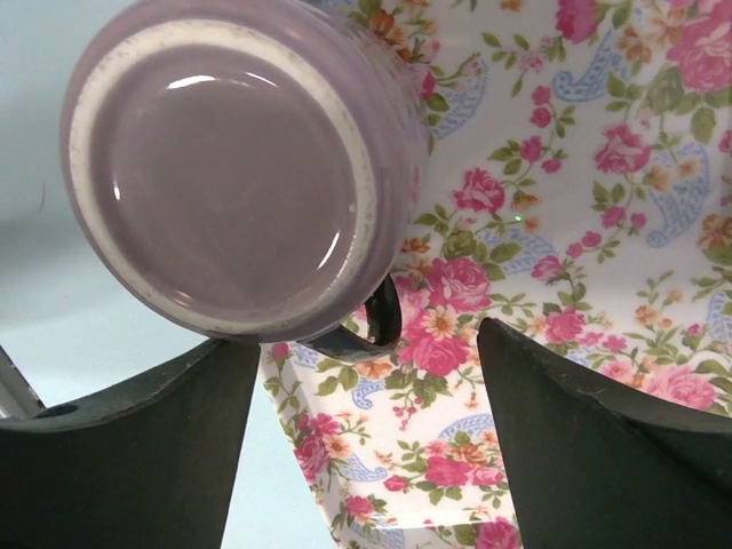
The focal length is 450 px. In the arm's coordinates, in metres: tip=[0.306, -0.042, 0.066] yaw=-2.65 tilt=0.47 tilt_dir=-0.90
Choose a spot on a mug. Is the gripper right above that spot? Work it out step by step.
Mug: at (245, 137)
Spot straight below the gripper: (375, 283)
Gap right in the picture ≈ -0.022 m
Gap up in the picture ≈ 0.065 m
Picture right, in the arm's axes = (cos(yaw), sin(yaw)) = (cos(-2.65), sin(-2.65)) = (-0.882, -0.472)
Picture up, in the arm's axes = (-sin(yaw), cos(yaw)) = (0.472, -0.882)
Move = gap right × picture right + gap up × picture up = -0.022 × (-0.882, -0.472) + 0.065 × (0.472, -0.882) = (0.050, -0.047) m
Goal = tip + move = (0.306, -0.042) + (0.050, -0.047) = (0.356, -0.089) m
Length of the move = √(0.050² + (-0.047)²) = 0.069 m
Lined up (within 0.02 m)? 0.069 ≥ 0.02, so no
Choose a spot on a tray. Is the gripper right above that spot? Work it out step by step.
Tray: at (573, 222)
Spot straight below the gripper: (375, 283)
Gap right in the picture ≈ 0.079 m
Gap up in the picture ≈ 0.022 m
Picture right, in the arm's axes = (cos(yaw), sin(yaw)) = (cos(-2.65), sin(-2.65)) = (-0.882, -0.472)
Picture up, in the arm's axes = (-sin(yaw), cos(yaw)) = (0.472, -0.882)
Move = gap right × picture right + gap up × picture up = 0.079 × (-0.882, -0.472) + 0.022 × (0.472, -0.882) = (-0.059, -0.057) m
Goal = tip + move = (0.306, -0.042) + (-0.059, -0.057) = (0.247, -0.099) m
Length of the move = √((-0.059)² + (-0.057)²) = 0.082 m
Lined up (within 0.02 m)? 0.082 ≥ 0.02, so no
